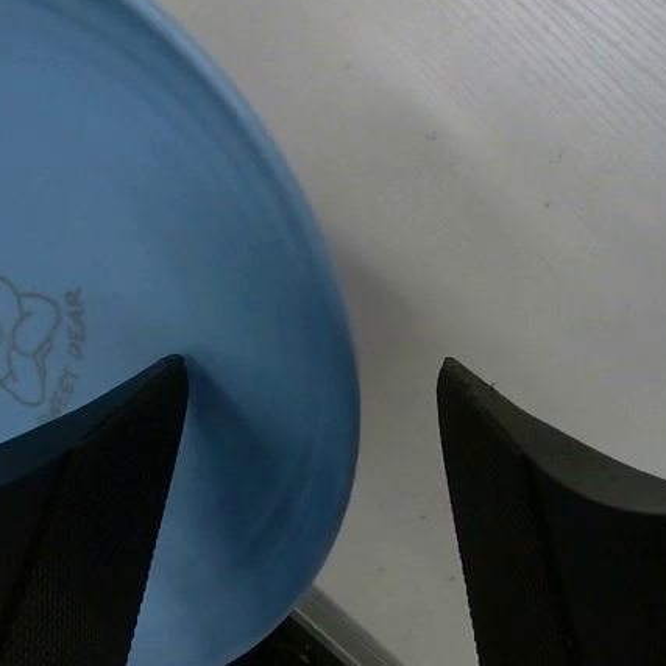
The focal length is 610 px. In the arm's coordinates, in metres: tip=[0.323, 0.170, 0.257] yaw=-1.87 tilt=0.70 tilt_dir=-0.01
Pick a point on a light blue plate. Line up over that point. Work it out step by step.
Light blue plate: at (67, 206)
Going straight down, the gripper lands at: (420, 246)
Offset right in the image ≈ -0.061 m
Offset up in the image ≈ 0.038 m
Image right, in the arm's axes = (cos(yaw), sin(yaw)) = (cos(-1.87), sin(-1.87)) = (-0.295, -0.956)
Image up, in the arm's axes = (-sin(yaw), cos(yaw)) = (0.956, -0.295)
Move = offset right × image right + offset up × image up = -0.061 × (-0.295, -0.956) + 0.038 × (0.956, -0.295) = (0.054, 0.047) m
New position = tip + move = (0.323, 0.170) + (0.054, 0.047) = (0.377, 0.217) m
Length of the move = √(0.054² + 0.047²) = 0.072 m
Lined up before the move (within 0.02 m)? 0.072 ≥ 0.02, so no
